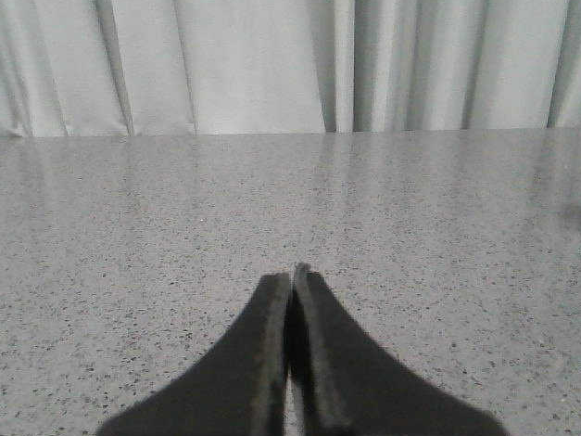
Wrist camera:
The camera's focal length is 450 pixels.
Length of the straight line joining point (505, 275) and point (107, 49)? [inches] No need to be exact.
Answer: ~22 inches
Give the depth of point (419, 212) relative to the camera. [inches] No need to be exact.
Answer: Depth: 16 inches.
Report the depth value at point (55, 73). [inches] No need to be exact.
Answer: Close to 24 inches.
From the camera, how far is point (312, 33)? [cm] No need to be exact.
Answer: It's roughly 62 centimetres from the lens.
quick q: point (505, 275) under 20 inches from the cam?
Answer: yes
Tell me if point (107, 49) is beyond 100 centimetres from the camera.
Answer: no
